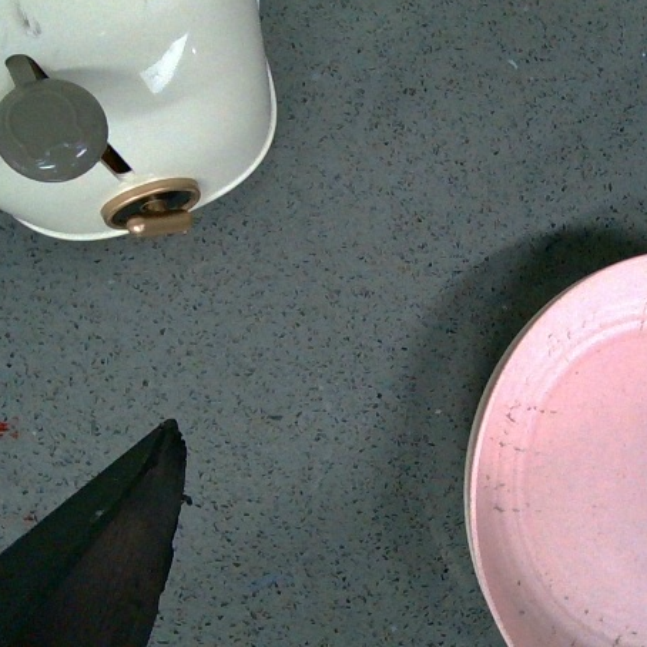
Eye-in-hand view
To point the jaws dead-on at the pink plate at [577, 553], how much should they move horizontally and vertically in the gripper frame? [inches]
3.7 inches right; 6.5 inches down
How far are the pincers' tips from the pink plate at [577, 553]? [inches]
8.4 inches
